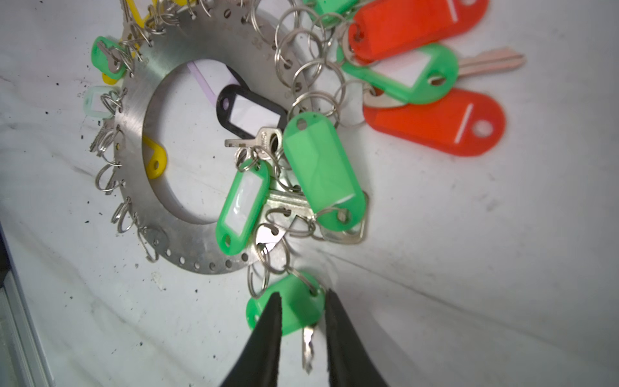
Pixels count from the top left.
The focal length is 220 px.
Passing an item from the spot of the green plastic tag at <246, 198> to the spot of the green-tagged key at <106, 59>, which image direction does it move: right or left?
Left.
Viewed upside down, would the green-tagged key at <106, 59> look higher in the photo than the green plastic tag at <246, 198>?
No.
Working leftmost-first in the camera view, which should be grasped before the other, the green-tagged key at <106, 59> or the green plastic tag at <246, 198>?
The green-tagged key.
